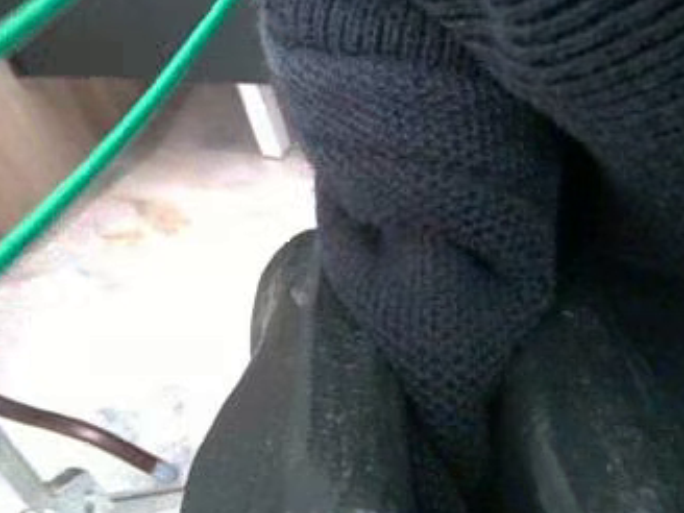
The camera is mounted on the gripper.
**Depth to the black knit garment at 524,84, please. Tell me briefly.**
Maybe 0.062 m.

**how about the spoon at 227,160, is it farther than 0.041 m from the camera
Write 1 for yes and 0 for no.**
This photo doesn't show any spoon.

